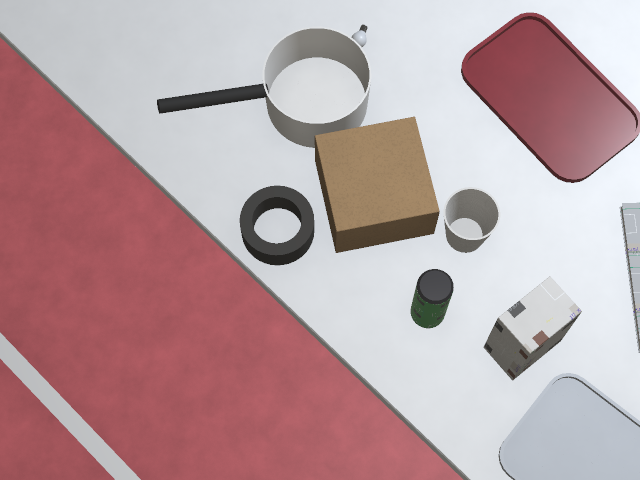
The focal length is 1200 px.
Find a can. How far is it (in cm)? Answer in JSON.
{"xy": [431, 298], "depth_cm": 170.8}
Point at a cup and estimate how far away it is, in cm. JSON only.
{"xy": [470, 218], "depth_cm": 188.7}
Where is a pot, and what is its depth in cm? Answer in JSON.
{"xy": [302, 86], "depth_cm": 196.8}
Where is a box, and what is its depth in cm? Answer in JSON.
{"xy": [531, 328], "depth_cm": 166.5}
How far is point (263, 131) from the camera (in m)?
1.945
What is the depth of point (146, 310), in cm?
250.1
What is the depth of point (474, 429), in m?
1.779
